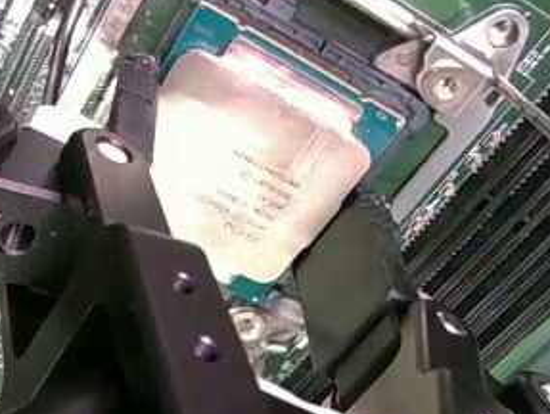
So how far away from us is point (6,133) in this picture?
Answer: 10.2 cm
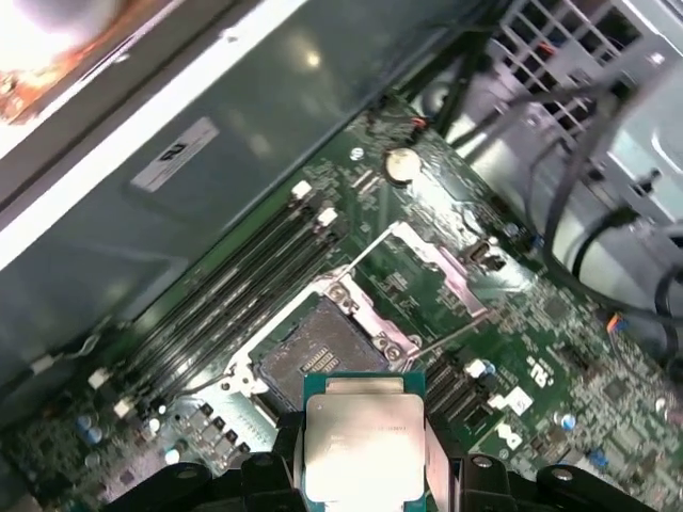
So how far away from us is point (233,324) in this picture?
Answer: 23.9 cm
